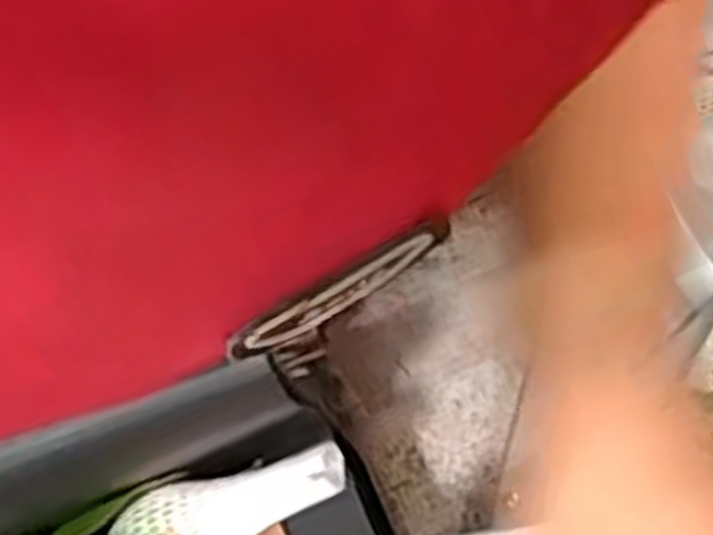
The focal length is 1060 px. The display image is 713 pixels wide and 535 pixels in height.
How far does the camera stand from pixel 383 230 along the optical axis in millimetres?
188

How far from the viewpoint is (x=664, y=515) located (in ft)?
0.827

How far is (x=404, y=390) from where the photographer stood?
0.432 metres

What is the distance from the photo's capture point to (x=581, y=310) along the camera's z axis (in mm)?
265

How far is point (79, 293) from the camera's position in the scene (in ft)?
0.501

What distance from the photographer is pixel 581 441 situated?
10.38 inches
